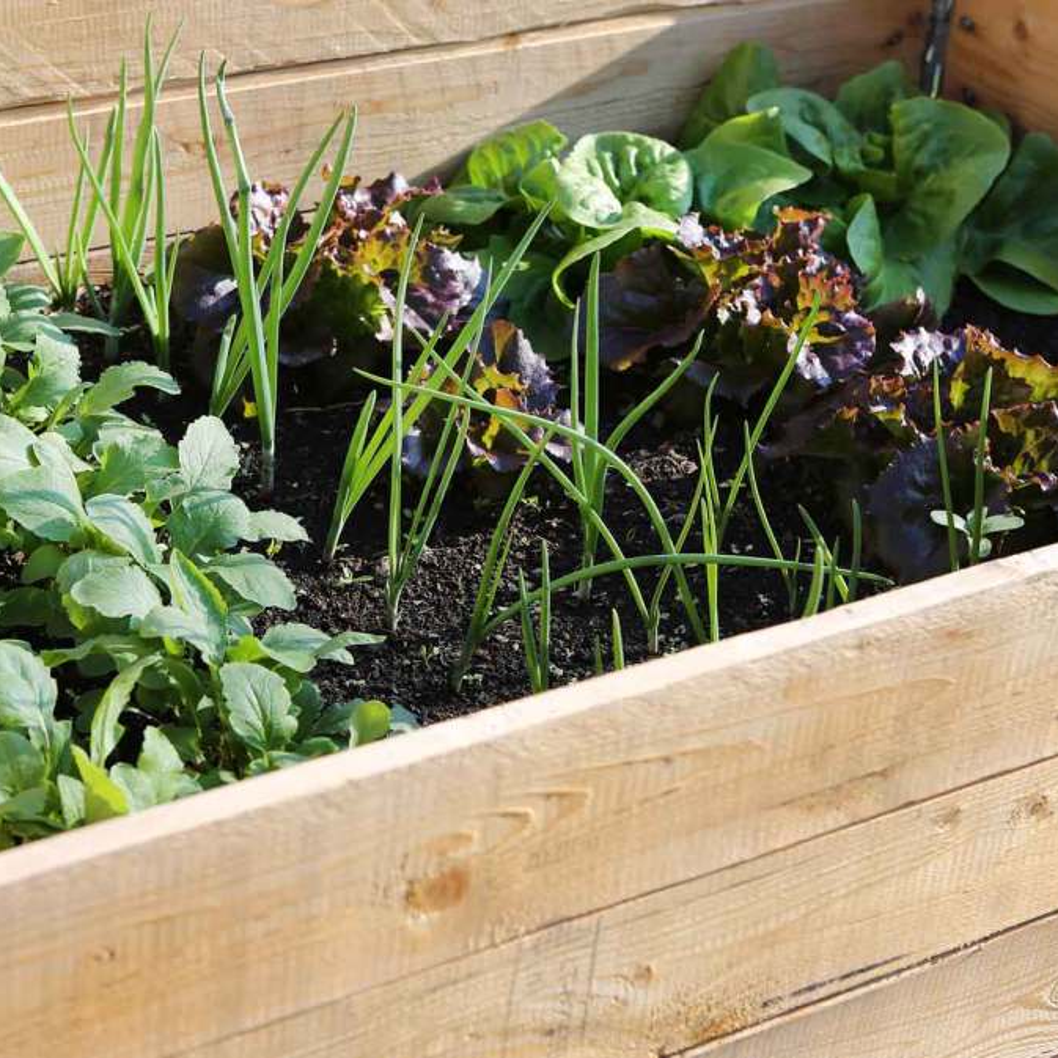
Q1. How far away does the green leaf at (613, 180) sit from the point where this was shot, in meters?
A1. 1.936

